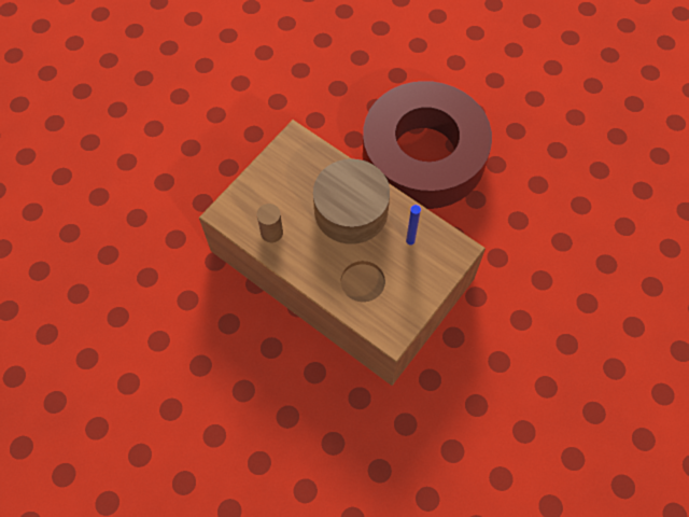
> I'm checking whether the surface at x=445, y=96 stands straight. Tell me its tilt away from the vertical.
approx. 90°
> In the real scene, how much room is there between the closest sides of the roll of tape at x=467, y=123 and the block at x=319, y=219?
approx. 10 mm
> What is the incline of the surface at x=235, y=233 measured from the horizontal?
approx. 0°
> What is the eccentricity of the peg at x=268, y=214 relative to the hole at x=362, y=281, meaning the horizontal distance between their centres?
approx. 46 mm
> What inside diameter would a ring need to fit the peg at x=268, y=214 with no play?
approx. 10 mm
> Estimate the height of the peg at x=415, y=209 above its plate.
approx. 30 mm
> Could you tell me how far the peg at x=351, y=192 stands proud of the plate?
approx. 17 mm
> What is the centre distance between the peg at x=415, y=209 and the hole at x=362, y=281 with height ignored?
approx. 29 mm
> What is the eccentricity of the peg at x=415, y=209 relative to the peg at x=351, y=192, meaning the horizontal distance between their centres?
approx. 30 mm
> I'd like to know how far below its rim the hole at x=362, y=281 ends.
approx. 4 mm
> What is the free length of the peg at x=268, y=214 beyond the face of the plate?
approx. 18 mm
